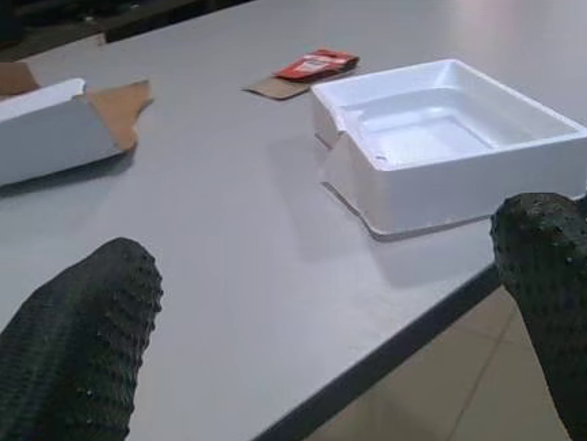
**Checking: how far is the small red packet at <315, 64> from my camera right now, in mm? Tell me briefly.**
Maybe 529 mm.

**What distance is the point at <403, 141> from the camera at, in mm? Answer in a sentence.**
I'd say 376 mm.

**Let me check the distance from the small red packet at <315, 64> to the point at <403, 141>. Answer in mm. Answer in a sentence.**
I get 188 mm.

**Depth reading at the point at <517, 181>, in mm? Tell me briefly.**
Roughly 277 mm from the viewpoint.

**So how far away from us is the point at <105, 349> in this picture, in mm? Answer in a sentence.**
The point at <105, 349> sits about 74 mm away.

